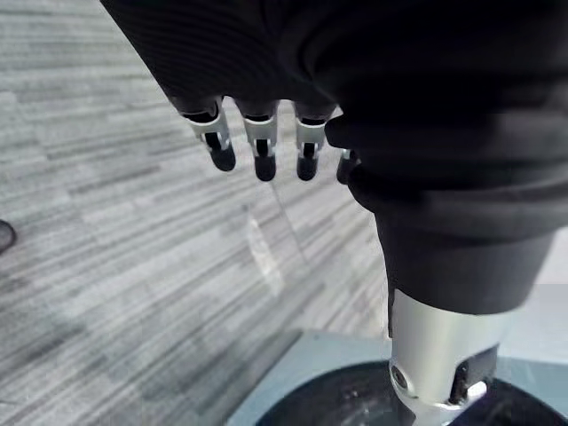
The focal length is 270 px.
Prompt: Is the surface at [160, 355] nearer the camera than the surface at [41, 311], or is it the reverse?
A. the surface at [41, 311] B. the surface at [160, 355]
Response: A

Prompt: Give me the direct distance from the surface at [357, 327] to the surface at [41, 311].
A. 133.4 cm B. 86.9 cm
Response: B

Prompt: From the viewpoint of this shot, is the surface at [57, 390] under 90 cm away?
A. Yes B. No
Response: A

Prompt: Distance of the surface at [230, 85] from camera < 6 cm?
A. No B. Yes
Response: A

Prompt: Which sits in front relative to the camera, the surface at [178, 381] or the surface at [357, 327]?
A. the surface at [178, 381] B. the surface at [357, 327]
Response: A

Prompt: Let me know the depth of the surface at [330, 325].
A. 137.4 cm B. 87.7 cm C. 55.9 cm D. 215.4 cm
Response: B

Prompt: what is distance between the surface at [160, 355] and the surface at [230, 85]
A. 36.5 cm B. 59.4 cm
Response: B

